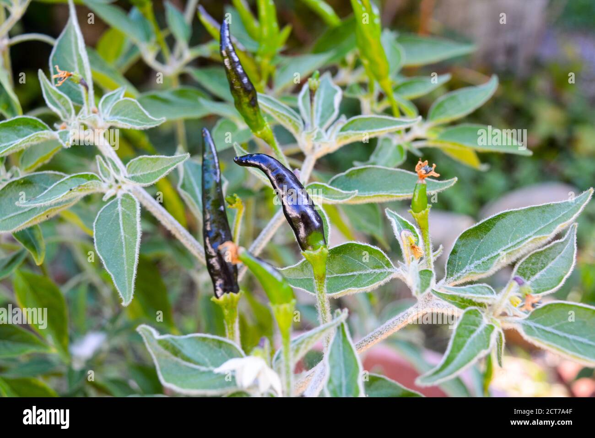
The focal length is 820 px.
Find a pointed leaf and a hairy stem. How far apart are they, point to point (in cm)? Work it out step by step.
Pointed leaf: pixel (382, 183), depth: about 24.3 cm
Hairy stem: pixel (155, 206), depth: about 23.5 cm
Gap across the image: about 6.6 cm
Depth gap = 24.3 - 23.5 = 0.8 cm
Distance = sqrt(gap across the image^2 + depth gap^2) = sqrt(6.6^2 + 0.8^2) = 6.6 cm
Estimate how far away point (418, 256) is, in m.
0.21
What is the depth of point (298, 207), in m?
0.21
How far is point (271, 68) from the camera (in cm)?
30.0
